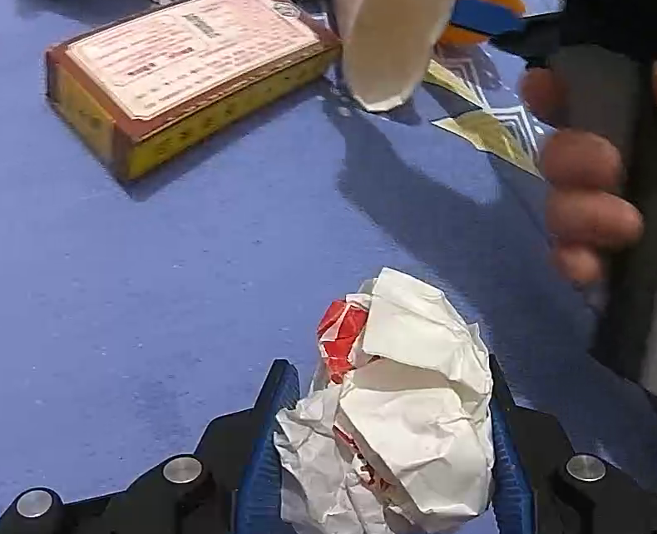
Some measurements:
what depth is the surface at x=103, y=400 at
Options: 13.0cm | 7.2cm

13.0cm

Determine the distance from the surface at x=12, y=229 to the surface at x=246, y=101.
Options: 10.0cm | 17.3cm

10.0cm

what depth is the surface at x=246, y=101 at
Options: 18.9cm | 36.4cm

18.9cm

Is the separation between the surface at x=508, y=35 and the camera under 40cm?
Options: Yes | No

Yes

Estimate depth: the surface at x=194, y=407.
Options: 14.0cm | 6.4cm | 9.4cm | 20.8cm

14.0cm

